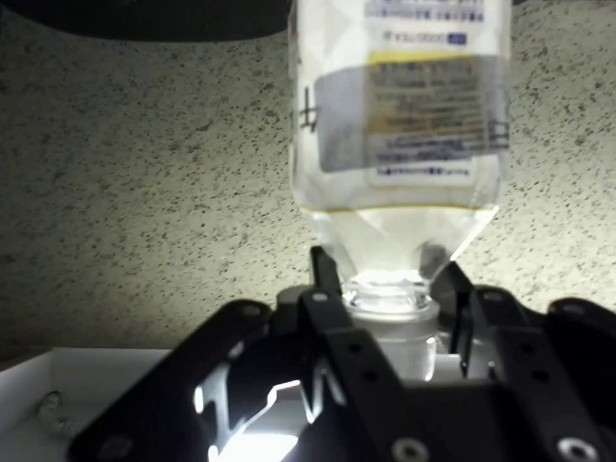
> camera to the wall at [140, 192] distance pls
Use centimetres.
44.3 cm.
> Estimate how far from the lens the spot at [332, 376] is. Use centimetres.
9.1 cm.
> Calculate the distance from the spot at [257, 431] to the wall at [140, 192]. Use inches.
9.5 in.
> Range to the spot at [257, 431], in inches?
15.6 in.
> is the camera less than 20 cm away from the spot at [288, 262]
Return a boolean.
False
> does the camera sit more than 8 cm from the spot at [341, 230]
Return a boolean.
True
